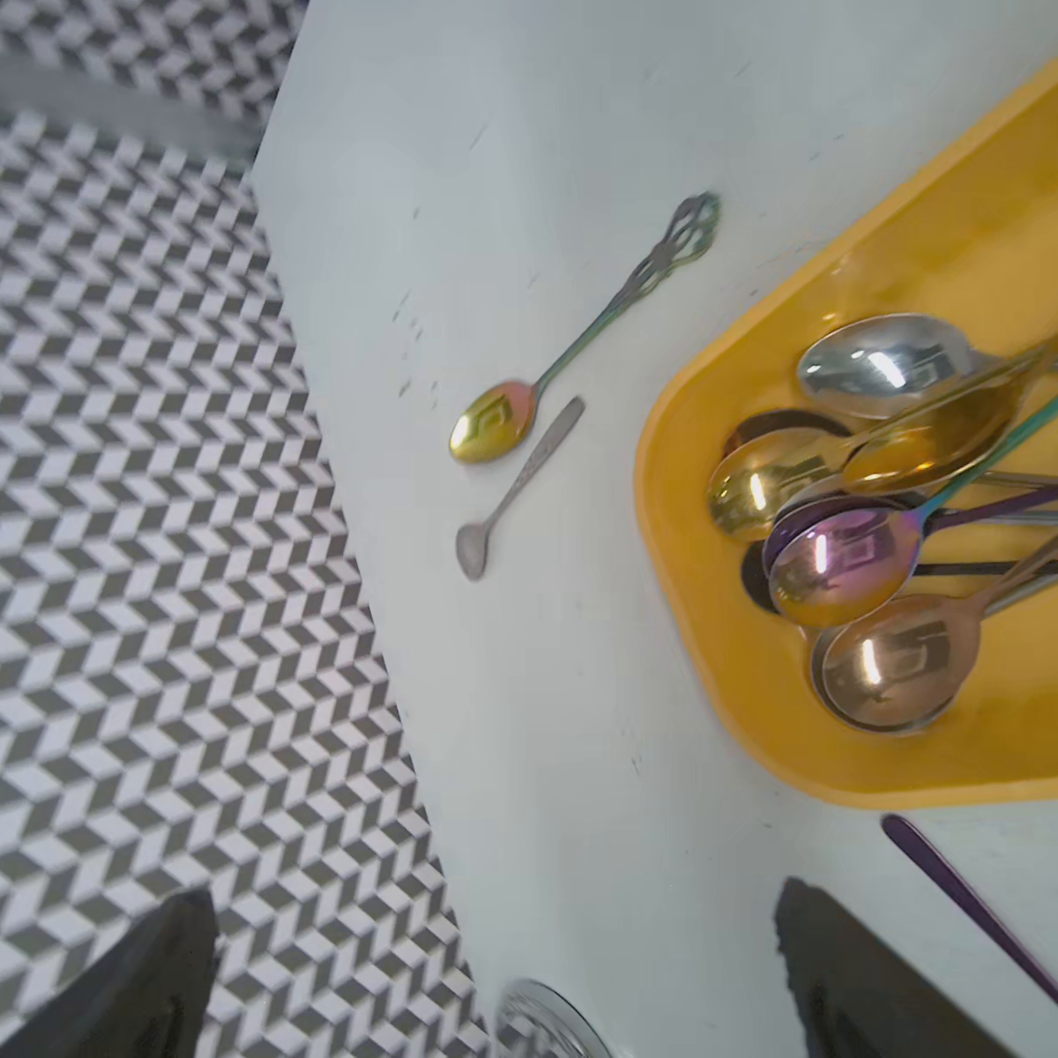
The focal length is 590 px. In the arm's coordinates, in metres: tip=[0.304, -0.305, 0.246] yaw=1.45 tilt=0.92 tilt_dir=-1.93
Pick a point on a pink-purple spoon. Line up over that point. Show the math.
Pink-purple spoon: pixel (845, 569)
Going straight down, the gripper lands at: (912, 612)
Gap right in the image ≈ -0.019 m
Gap up in the image ≈ 0.014 m
Image right, in the arm's axes = (cos(yaw), sin(yaw)) = (cos(1.45), sin(1.45)) = (0.121, 0.993)
Image up, in the arm's axes = (-sin(yaw), cos(yaw)) = (-0.993, 0.121)
Move = gap right × image right + gap up × image up = -0.019 × (0.121, 0.993) + 0.014 × (-0.993, 0.121) = (-0.016, -0.017) m
Goal = tip + move = (0.304, -0.305) + (-0.016, -0.017) = (0.288, -0.322) m
Length of the move = √((-0.016)² + (-0.017)²) = 0.023 m
Already lined up (within 0.02 m)? 0.023 ≥ 0.02, so no
